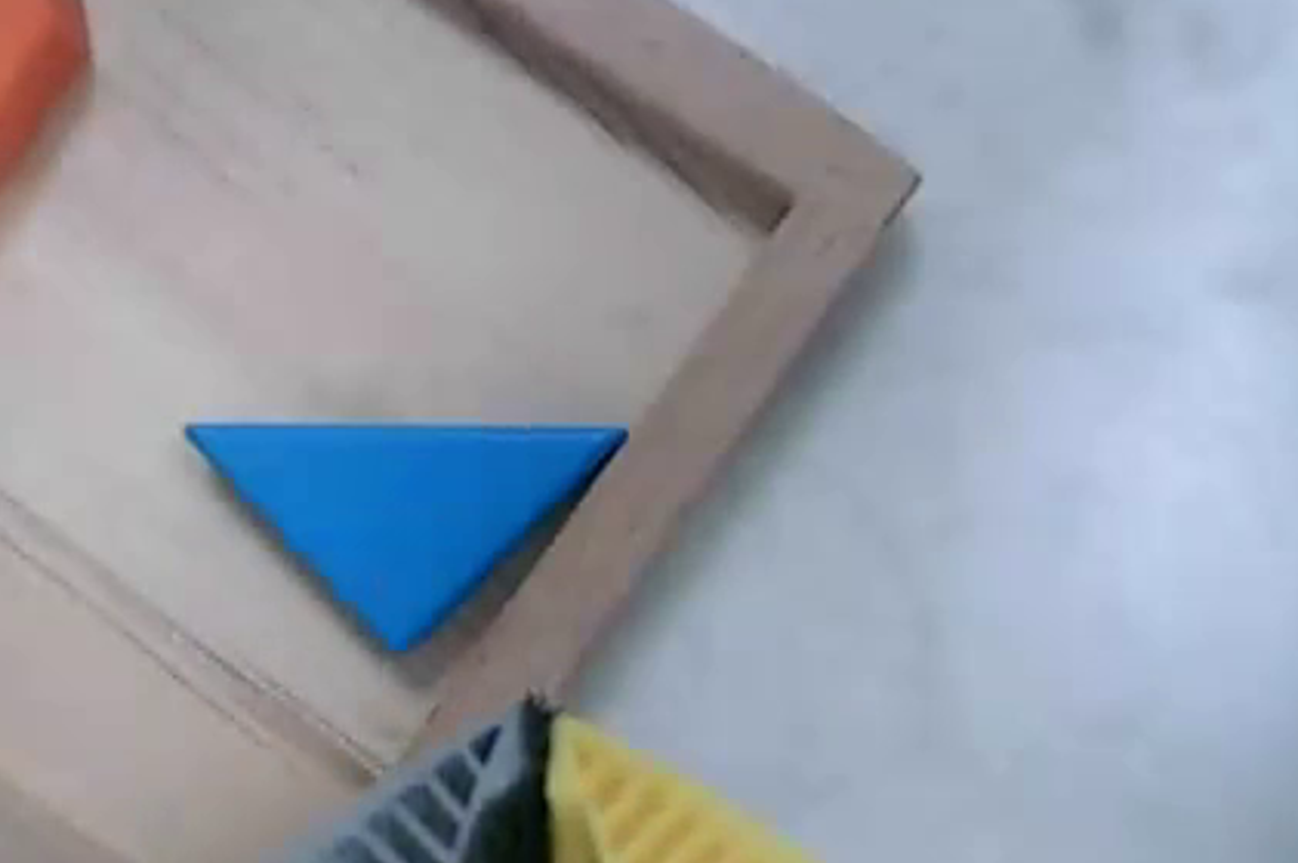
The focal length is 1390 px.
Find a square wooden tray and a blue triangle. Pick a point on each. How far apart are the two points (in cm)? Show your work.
Square wooden tray: at (393, 161), depth ≈ 15.9 cm
Blue triangle: at (399, 516), depth ≈ 15.3 cm
Gap across the image ≈ 4.0 cm
Depth gap = 15.9 - 15.3 = 0.6 cm
Straight-line distance = √(gap across the image² + depth gap²) = √(4.0² + 0.6²) = 4.0 cm
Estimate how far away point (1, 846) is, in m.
0.162
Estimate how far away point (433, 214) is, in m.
0.159
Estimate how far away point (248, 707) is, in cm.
16.1
